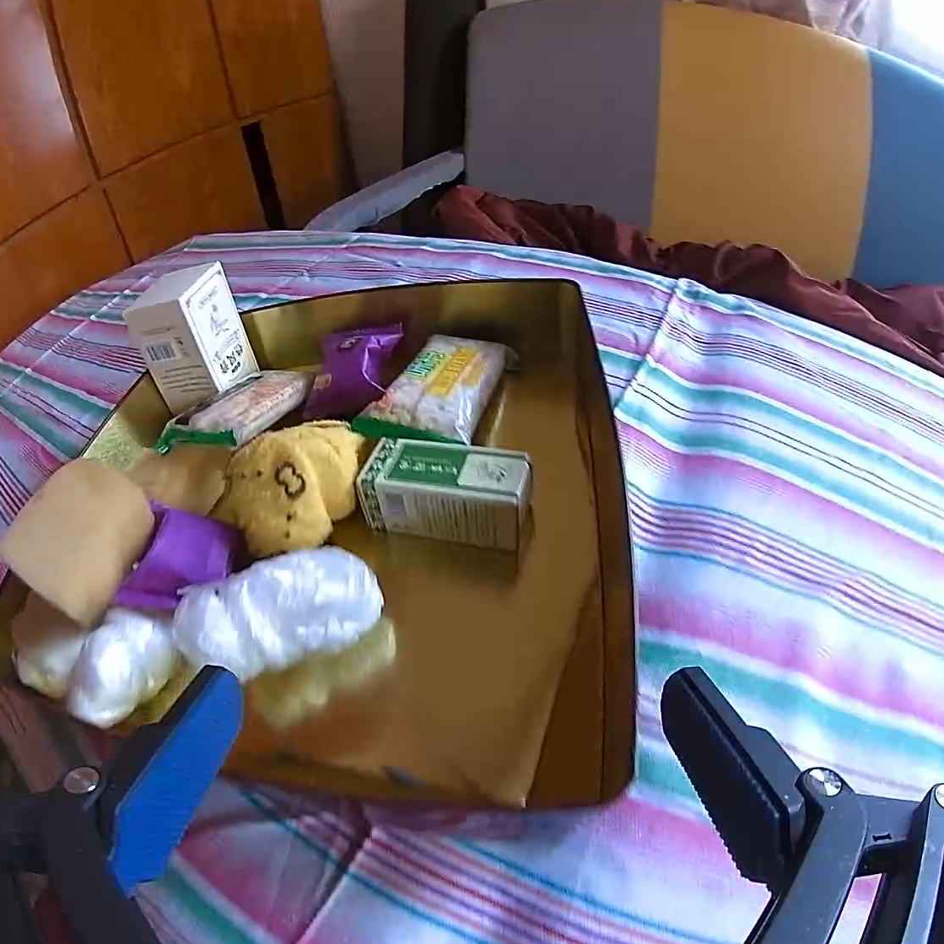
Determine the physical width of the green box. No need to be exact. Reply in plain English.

I'd put it at 4 cm.

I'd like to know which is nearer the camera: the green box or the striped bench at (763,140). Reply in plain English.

Looks like the green box.

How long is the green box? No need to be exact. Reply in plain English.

7 cm end to end.

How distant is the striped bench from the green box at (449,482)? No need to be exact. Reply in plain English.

Estimated: 86 cm.

